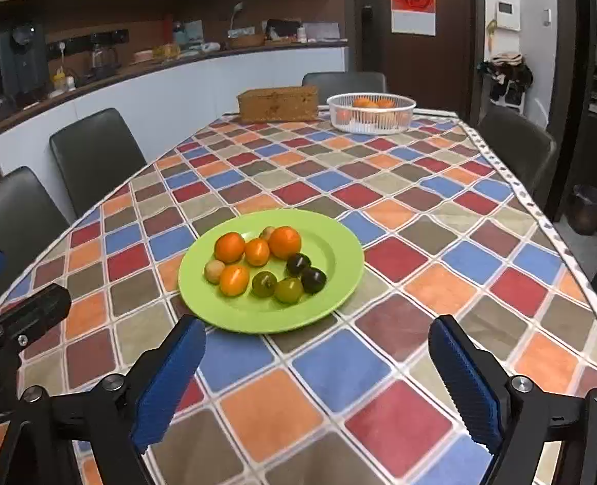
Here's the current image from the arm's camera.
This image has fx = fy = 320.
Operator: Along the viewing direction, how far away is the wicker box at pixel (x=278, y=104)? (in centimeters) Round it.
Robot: Close to 93 cm.
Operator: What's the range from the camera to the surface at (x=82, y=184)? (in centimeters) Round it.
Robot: 92 cm, roughly.
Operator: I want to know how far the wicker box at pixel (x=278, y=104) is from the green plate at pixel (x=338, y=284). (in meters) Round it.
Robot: 0.77 m
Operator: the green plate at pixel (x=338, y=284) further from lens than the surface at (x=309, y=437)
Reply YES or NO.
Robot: YES
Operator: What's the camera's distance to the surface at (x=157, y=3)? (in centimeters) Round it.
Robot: The surface at (x=157, y=3) sits about 158 cm away.
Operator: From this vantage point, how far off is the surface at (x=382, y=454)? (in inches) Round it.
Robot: I'd estimate 8 in.
